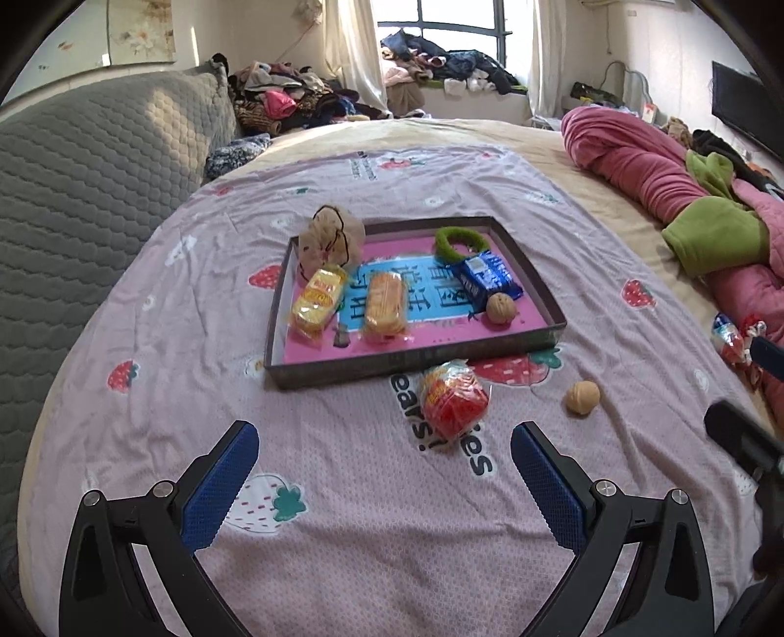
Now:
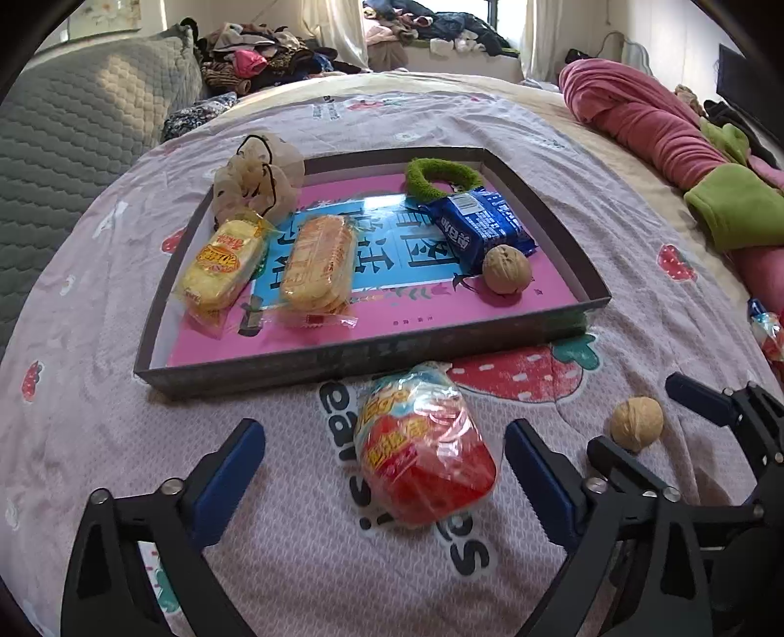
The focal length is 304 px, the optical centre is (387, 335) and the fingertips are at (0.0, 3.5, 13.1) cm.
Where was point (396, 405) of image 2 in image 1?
[442, 375]
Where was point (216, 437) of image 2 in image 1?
[324, 408]
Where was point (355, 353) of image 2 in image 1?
[412, 357]
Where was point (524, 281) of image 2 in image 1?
[511, 315]
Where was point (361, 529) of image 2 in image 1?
[420, 451]
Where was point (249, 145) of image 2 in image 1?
[323, 213]
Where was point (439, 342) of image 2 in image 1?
[460, 352]
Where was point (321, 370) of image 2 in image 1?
[391, 367]
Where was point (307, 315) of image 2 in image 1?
[384, 335]
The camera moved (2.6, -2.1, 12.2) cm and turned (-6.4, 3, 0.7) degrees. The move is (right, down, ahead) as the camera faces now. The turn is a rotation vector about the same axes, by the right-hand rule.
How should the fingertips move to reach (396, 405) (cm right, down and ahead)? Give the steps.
Same point in image 1: (442, 375)
Lens distortion: small
With the camera's turn undone = (442, 375) rotated by (6.4, -3, -0.7) degrees = (426, 340)
Disparity in y = 340 - 405 = -65 px
Pixels from centre = 340 - 335 = 5 px
Depth = (focal length * move down - pixels from centre * move ahead) / disparity = (304 * (-2.1) - 5 * 12.2) / (-65) = (-638.4 - 61) / (-65) = -699.4 / (-65) = 10.8 cm
Right of the camera = (x - centre x) * depth / focal length = (396 - 387) * 10.8 / 304 = 0.3 cm
Down from the camera = (y - centre y) * depth / focal length = (405 - 335) * 10.8 / 304 = 2.5 cm
From the fingertips = (right, down, depth) - fingertips = (0.3, 2.5, 10.8) - (0.0, 3.5, 13.1) = (0.3, -1.0, -2.3) cm
Between the fingers? maybe
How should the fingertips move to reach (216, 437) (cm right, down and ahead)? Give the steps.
Same point in image 1: (324, 408)
Lens distortion: too large to triangulate
Depth by eye ≈ 14.3 cm
Right of the camera ≈ -9.5 cm
Down from the camera ≈ 5.7 cm
From the fingertips = (right, down, depth) - fingertips = (-9.5, 5.7, 14.3) - (0.0, 3.5, 13.1) = (-9.5, 2.2, 1.2) cm
Between the fingers? no
